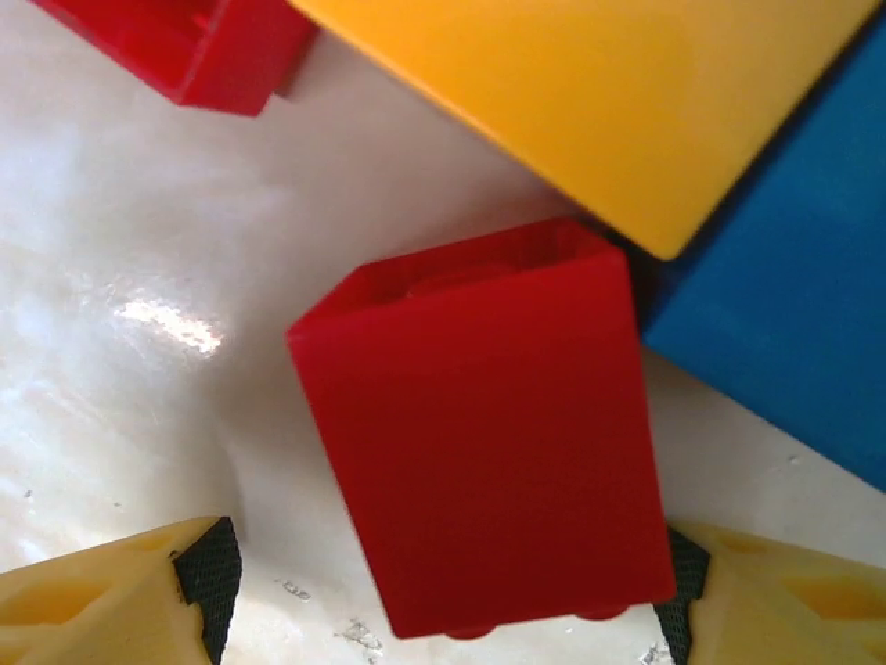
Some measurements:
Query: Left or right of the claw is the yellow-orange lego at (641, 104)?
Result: right
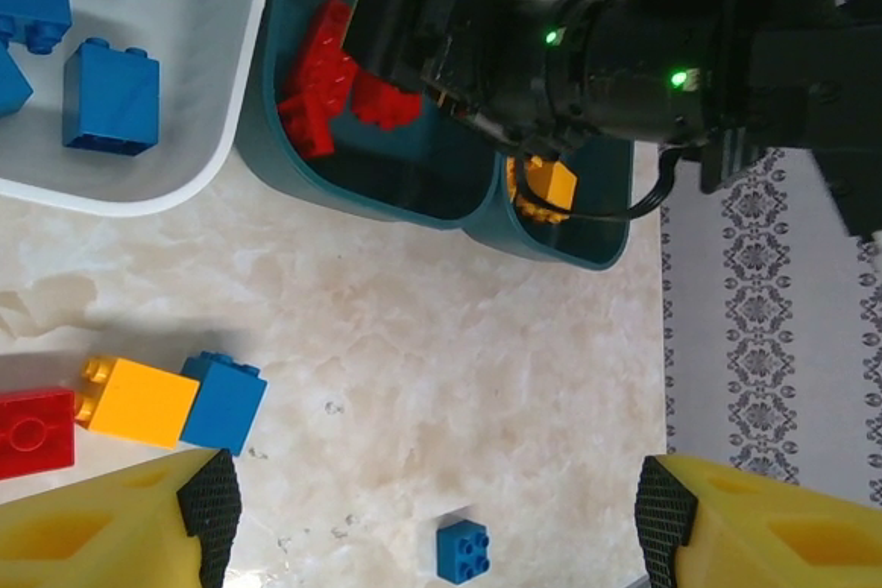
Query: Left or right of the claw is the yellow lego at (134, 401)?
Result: left
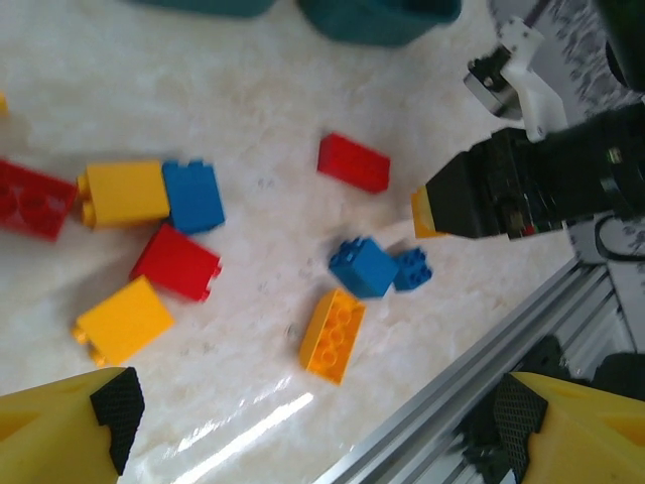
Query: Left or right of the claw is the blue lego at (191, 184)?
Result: left
